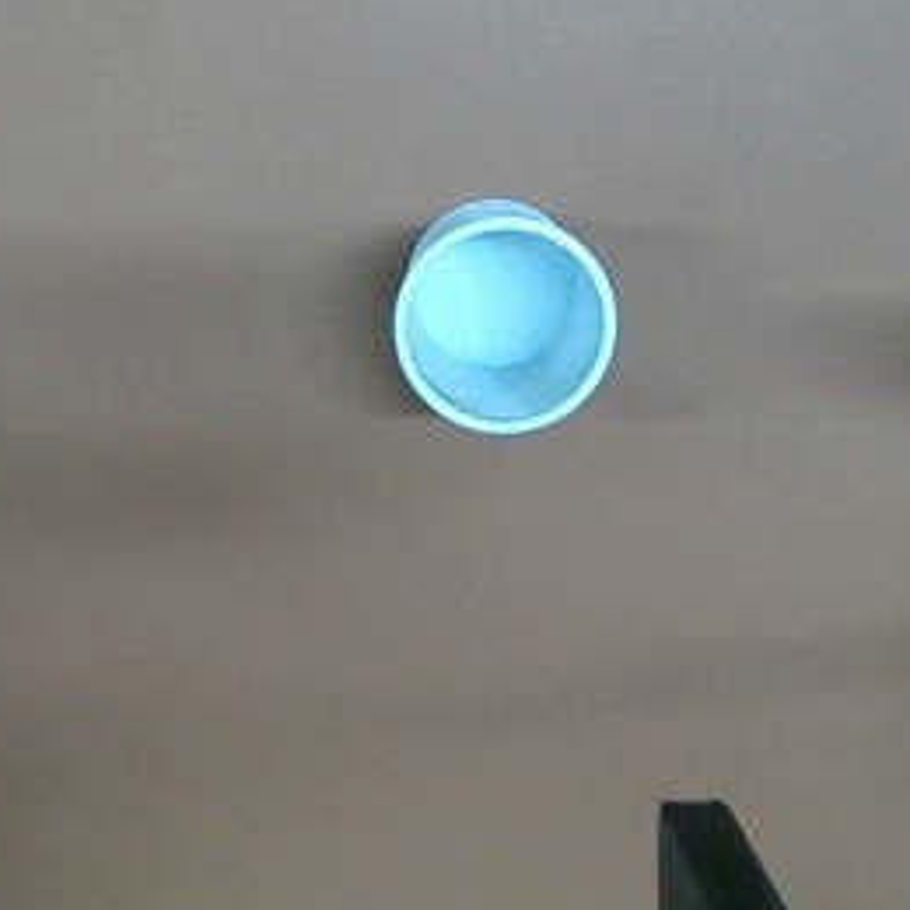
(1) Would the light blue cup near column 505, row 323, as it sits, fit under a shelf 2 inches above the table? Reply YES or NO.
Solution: NO
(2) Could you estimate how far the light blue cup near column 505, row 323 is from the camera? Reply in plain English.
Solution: Approximately 25.4 inches.
